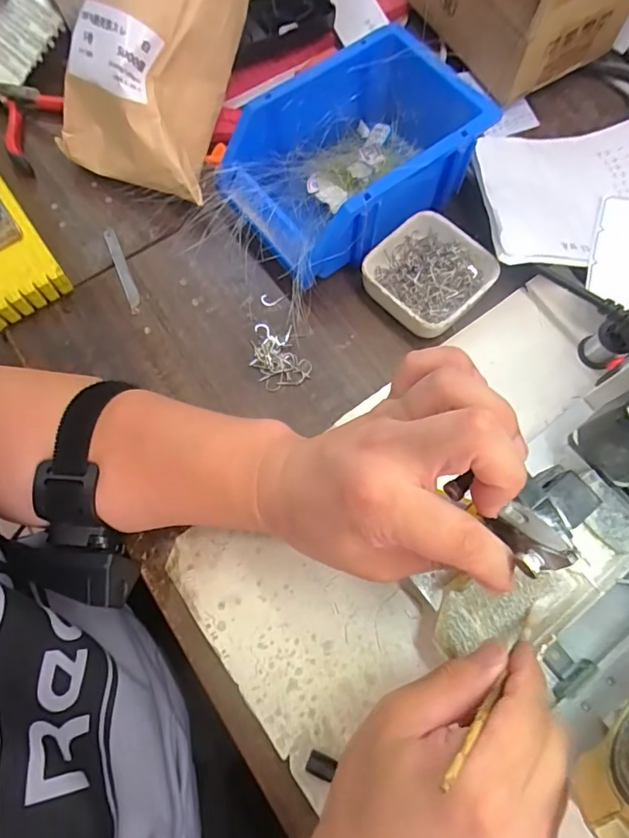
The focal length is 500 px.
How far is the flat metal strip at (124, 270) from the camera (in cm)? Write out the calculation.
Edge pixels: (106, 229), (138, 310)
Real size ~ 7.2 cm
Apparent size = sqrt((138 - 106)**2 + (310 - 229)**2) = 87 px
Distance from the camera = focal length * real size / apparent size = 500 * 7.2 / 87 = 41.4 cm
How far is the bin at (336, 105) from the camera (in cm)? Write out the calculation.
Edge pixels: (247, 222), (459, 77)
Real size ~ 20.0 cm
Apparent size = sqrt((459 - 247)**2 + (222 - 77)**2) = 257 px
Distance from the camera = focal length * real size / apparent size = 500 * 20.0 / 257 = 38.9 cm
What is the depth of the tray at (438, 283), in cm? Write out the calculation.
Edge pixels: (388, 235), (470, 310)
Real size ~ 8.5 cm
Apparent size = sqrt((470 - 388)**2 + (310 - 235)**2) = 111 px
Distance from the camera = focal length * real size / apparent size = 500 * 8.5 / 111 = 38.3 cm
